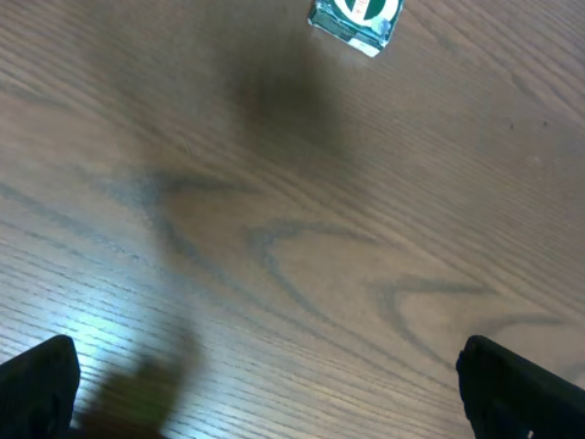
Operator: Relative to the gripper, is the green packet on the left?
Robot: No.
Operator: From the end effector's own viewpoint, up or down to point at the green packet?
Robot: Up.
